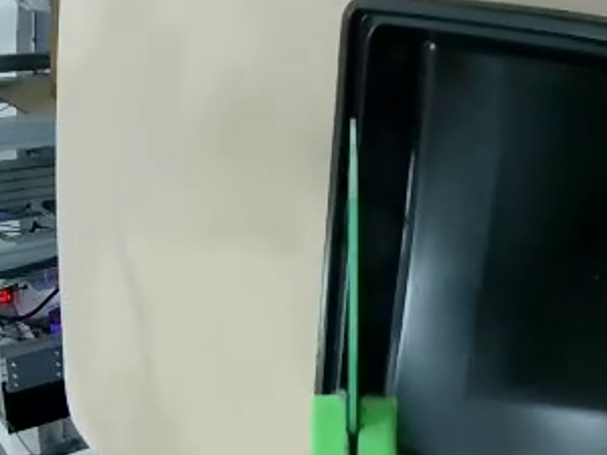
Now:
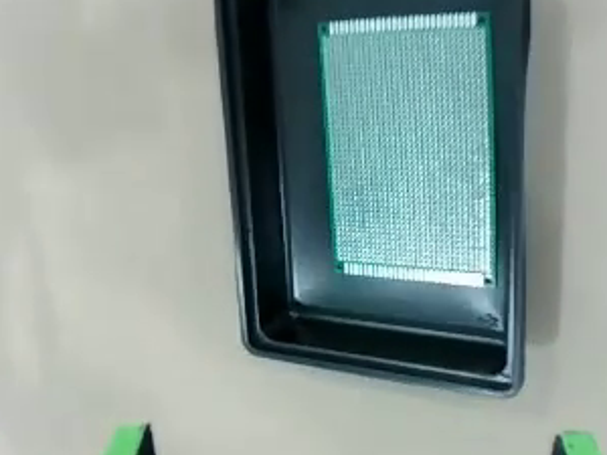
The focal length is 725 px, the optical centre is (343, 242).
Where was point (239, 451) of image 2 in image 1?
out of view
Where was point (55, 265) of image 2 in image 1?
[168, 280]
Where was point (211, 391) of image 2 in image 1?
out of view
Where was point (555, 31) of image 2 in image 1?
out of view
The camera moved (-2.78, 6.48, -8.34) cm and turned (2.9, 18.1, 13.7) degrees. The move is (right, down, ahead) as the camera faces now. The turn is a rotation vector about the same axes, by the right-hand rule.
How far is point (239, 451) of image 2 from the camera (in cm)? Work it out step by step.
Same point in image 1: out of view, so can't triangulate
Estimated depth ≈ 41.5 cm
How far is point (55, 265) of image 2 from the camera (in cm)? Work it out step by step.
Same point in image 1: (168, 280)
Lens distortion: too large to triangulate
Estimated depth ≈ 44.4 cm
